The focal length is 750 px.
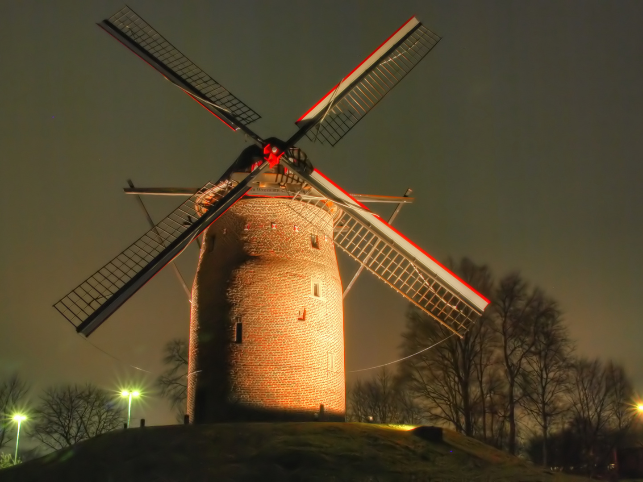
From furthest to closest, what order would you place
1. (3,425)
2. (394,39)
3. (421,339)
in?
(3,425) → (421,339) → (394,39)

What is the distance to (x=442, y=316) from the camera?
1389 inches

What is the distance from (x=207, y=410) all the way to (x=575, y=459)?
25960 millimetres

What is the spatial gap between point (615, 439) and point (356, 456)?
29.7m

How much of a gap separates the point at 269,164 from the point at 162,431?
8828 mm

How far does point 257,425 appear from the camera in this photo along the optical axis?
20.9 metres

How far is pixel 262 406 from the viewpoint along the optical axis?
74.9ft

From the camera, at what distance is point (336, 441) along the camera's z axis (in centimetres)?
2001

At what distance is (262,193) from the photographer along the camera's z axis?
81.5 ft

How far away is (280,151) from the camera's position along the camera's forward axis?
24.0 meters

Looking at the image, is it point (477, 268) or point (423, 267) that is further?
point (477, 268)

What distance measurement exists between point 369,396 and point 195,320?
139ft

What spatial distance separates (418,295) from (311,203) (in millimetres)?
4814

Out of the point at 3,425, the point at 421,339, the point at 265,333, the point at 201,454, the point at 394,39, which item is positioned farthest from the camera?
the point at 3,425

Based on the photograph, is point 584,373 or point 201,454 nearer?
point 201,454

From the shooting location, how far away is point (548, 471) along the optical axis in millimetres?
21063

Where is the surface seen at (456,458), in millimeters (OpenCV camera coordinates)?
(3673, 5940, 20371)

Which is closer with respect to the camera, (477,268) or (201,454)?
(201,454)

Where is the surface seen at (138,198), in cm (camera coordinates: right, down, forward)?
(-626, -144, 2559)

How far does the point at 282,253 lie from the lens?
2420cm

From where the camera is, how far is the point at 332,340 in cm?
2464

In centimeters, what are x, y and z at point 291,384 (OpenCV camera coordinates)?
(-92, 444, 2320)

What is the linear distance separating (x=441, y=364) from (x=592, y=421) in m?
13.1
